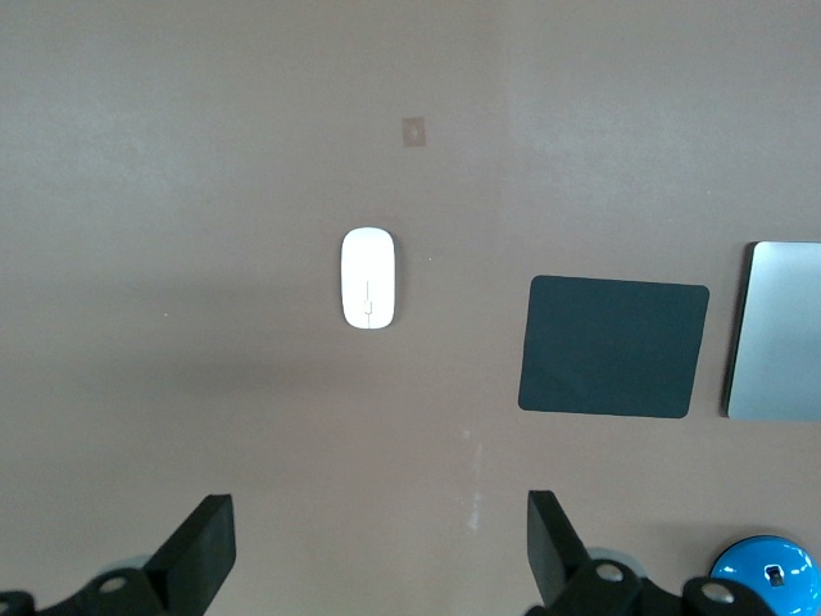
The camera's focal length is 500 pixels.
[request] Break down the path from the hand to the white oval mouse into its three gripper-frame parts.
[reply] 1.6 inches to the left; 3.3 inches up; 15.3 inches forward
